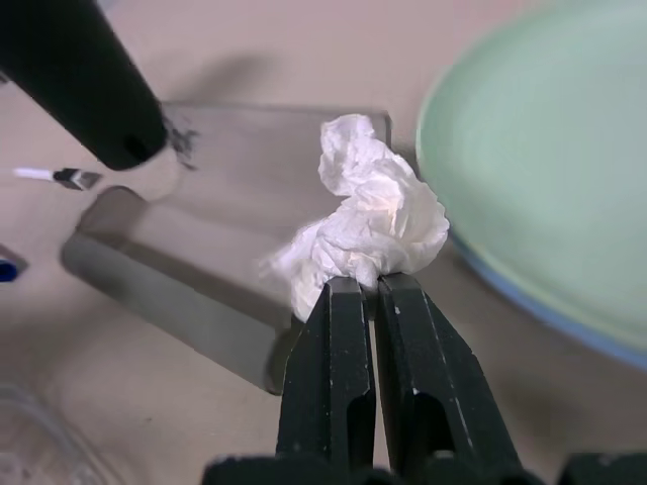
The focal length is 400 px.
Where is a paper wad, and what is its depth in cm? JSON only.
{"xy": [367, 229], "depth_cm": 10.2}
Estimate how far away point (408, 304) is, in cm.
8.0
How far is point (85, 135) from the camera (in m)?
0.263
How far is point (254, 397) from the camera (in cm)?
14.8
